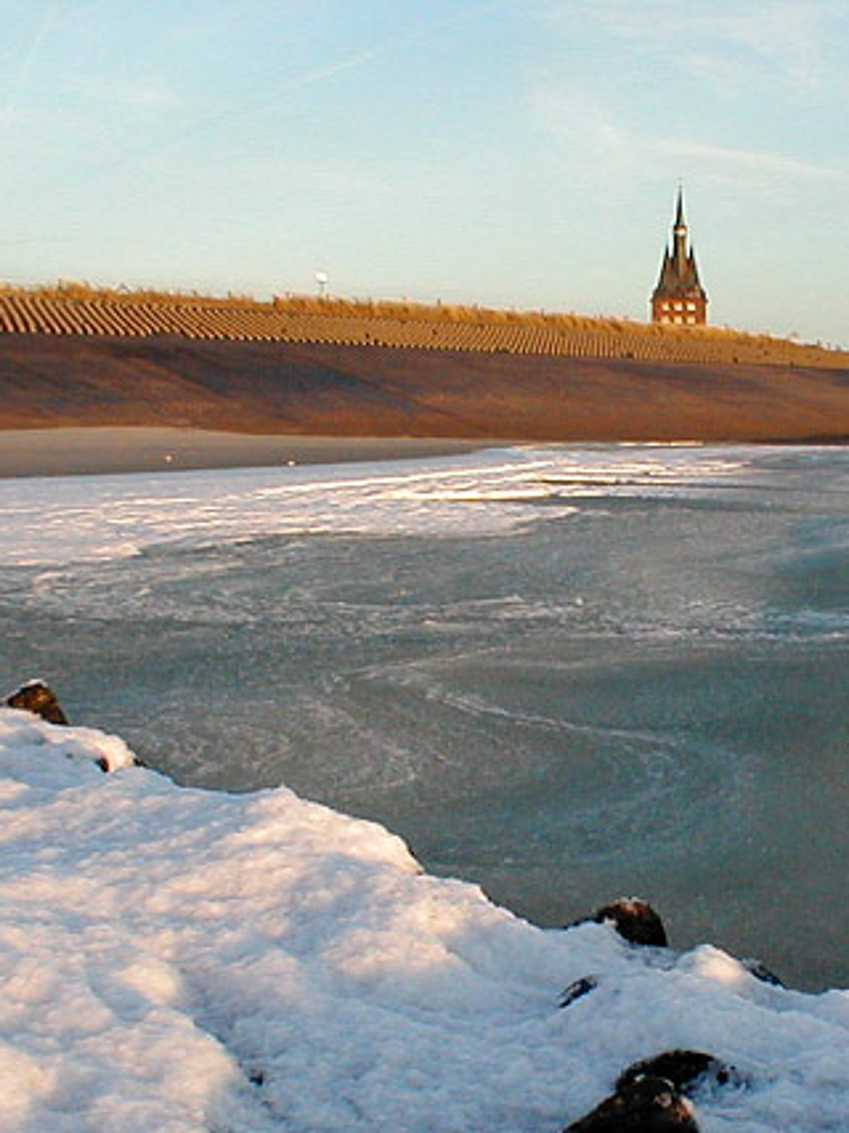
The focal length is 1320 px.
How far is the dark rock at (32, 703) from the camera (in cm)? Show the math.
Opposite edges: (4, 698), (68, 722)
Physical size: about 22.9 cm
Apparent size = sqrt((68 - 4)^2 + (722 - 698)^2) = 68 px
Distance = focal length * physical size / apparent size = 1320 * 22.9 / 68 = 444.5 cm
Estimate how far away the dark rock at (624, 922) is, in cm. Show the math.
Opposite edges: (597, 908), (667, 946)
Physical size: about 17.5 cm
Apparent size = sqrt((667 - 597)^2 + (946 - 908)^2) = 80 px
Distance = focal length * physical size / apparent size = 1320 * 17.5 / 80 = 288.8 cm
